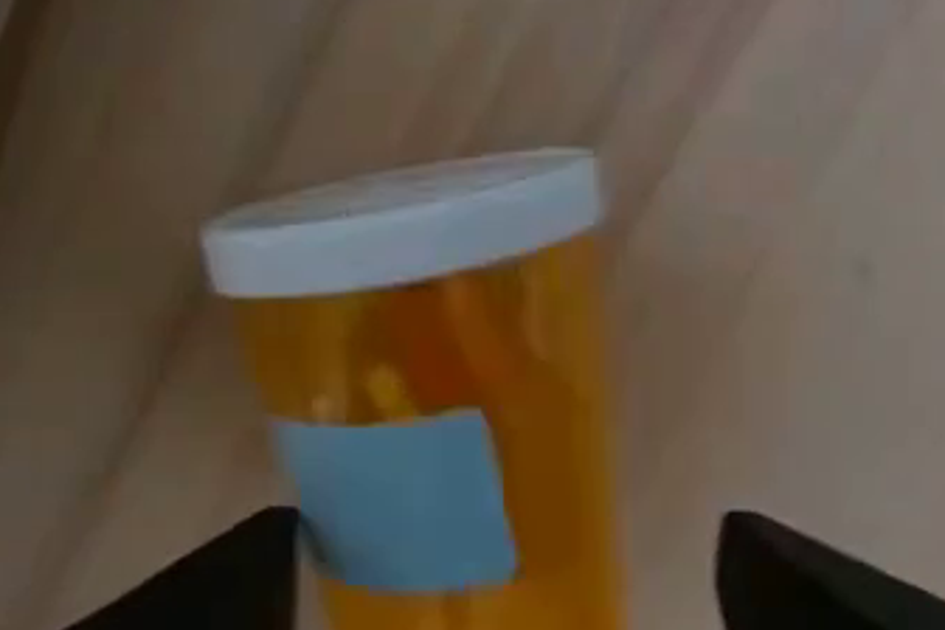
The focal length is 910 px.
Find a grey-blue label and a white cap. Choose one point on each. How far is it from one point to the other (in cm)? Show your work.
Grey-blue label: at (400, 487), depth ≈ 9.4 cm
White cap: at (420, 223), depth ≈ 8.5 cm
Gap in the image plane ≈ 2.5 cm
Depth gap = 9.4 − 8.5 = 0.9 cm
Total distance = √(gap in the image plane² + depth gap²) = √(2.5² + 0.9²) = 2.7 cm
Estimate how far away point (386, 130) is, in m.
0.122
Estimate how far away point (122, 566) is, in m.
0.138
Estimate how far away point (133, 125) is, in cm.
12.0
